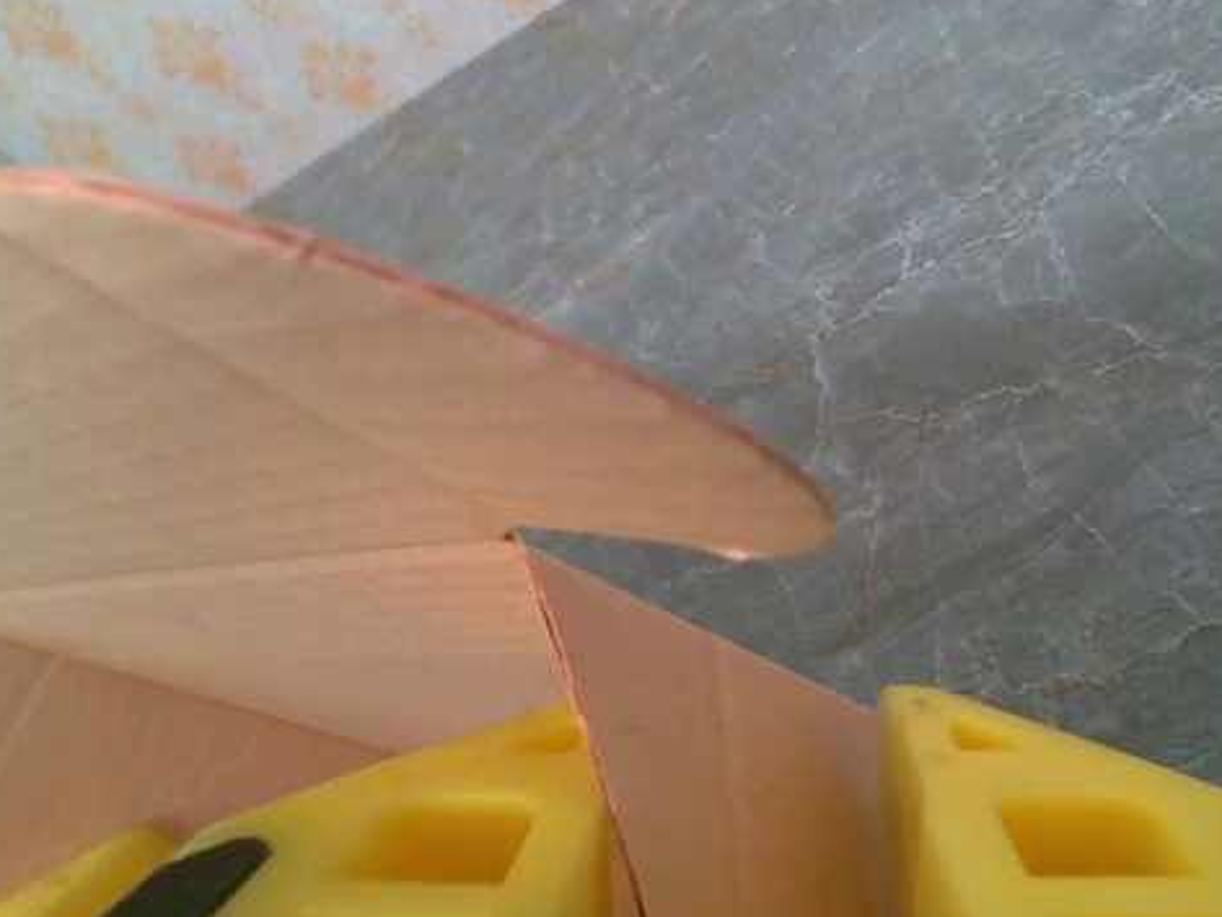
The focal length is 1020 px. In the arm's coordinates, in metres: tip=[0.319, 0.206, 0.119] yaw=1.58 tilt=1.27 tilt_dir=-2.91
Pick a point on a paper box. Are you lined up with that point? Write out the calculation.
Paper box: at (211, 467)
Spot straight below the gripper: (767, 735)
Offset right in the image ~ -0.015 m
Offset up in the image ~ 0.007 m
Image right, in the arm's axes = (cos(yaw), sin(yaw)) = (cos(1.58), sin(1.58)) = (-0.009, 1.000)
Image up, in the arm's axes = (-sin(yaw), cos(yaw)) = (-1.000, -0.009)
Move = offset right * image right + offset up * image up = -0.015 * (-0.009, 1.000) + 0.007 * (-1.000, -0.009) = (-0.007, -0.015) m
Goal = tip + move = (0.319, 0.206) + (-0.007, -0.015) = (0.312, 0.191) m
Length of the move = sqrt((-0.007)**2 + (-0.015)**2) = 0.017 m
Lined up (within 0.02 m)? 0.017 < 0.02, so yes
